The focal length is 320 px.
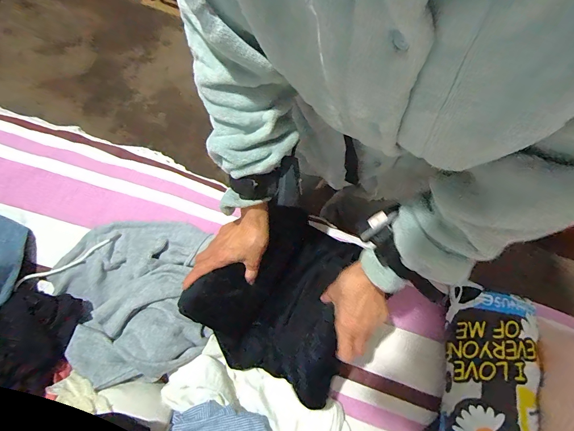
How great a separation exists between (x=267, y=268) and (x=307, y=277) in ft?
0.23

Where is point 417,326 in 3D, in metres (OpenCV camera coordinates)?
(0.221, 0.187, 0.540)

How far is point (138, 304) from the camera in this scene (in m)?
0.51

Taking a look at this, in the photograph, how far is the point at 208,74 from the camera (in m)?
0.34

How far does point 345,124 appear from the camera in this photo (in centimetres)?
32.5

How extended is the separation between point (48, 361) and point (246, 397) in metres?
0.30

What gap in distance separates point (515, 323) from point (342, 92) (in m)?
0.44

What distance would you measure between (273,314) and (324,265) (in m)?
0.12

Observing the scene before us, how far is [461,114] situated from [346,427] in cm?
50.8

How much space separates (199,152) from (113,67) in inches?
20.24

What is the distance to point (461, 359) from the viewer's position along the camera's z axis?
18.40 inches

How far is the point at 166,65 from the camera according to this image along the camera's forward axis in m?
1.50

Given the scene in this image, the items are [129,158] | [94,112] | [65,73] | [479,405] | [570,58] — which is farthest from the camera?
[65,73]

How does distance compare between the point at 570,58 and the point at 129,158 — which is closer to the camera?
the point at 570,58

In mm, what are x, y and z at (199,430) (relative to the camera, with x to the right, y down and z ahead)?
(-125, 305, 456)

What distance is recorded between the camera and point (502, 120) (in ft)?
0.64

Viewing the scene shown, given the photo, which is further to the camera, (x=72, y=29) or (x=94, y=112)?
(x=72, y=29)

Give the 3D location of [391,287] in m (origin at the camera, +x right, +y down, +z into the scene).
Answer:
(0.127, 0.087, 0.388)

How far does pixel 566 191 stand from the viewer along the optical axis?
22.4cm

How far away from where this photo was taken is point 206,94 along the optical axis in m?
0.36

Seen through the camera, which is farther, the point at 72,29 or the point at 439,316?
the point at 72,29

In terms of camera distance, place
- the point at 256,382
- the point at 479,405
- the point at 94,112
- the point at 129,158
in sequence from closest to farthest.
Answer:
the point at 479,405 → the point at 256,382 → the point at 129,158 → the point at 94,112

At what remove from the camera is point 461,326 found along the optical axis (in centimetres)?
48.8
